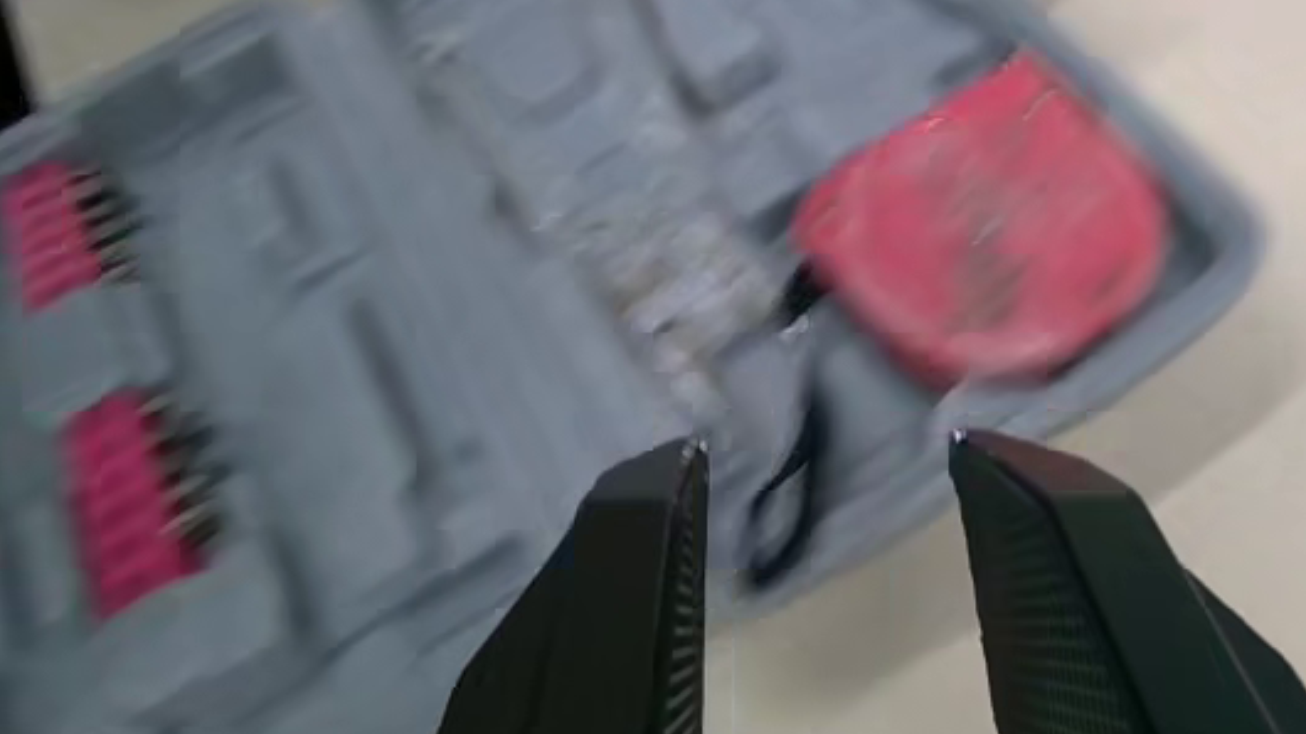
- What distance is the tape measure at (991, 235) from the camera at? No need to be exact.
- Approx. 17cm
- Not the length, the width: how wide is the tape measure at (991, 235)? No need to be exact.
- Approx. 6cm
